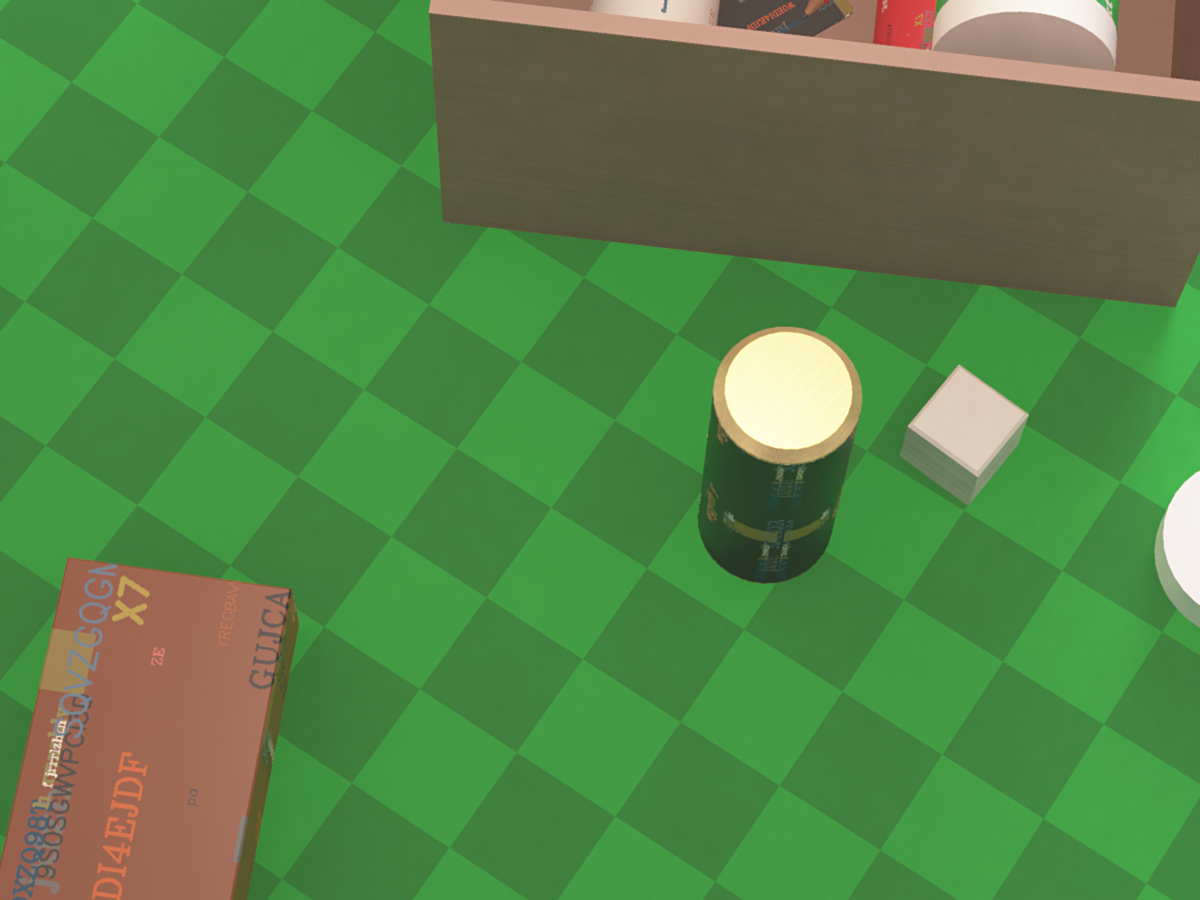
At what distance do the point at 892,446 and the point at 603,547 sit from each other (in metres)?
0.123

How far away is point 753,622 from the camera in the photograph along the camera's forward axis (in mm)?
1240

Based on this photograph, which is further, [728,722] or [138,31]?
[138,31]

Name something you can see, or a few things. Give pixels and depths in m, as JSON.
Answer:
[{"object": "can", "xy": [777, 453], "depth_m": 1.124}]

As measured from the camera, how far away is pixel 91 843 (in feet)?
3.807

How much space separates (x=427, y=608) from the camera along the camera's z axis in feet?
4.068

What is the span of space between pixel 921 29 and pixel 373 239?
0.237 metres

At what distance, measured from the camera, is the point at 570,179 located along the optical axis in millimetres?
1254

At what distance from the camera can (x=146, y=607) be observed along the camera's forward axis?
1.195 metres

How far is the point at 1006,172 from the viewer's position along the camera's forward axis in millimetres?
1204

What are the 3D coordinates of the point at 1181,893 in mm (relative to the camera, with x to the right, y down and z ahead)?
(219, 167, 1202)

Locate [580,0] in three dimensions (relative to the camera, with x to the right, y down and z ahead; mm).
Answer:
(-8, -189, 1339)

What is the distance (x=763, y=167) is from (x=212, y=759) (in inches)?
12.09

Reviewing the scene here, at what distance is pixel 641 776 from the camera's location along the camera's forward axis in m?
1.216

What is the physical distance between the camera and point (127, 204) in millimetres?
1304

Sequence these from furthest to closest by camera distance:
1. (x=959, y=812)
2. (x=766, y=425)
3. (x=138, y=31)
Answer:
(x=138, y=31) > (x=959, y=812) > (x=766, y=425)

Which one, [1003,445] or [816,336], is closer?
[816,336]

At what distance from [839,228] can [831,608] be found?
151mm
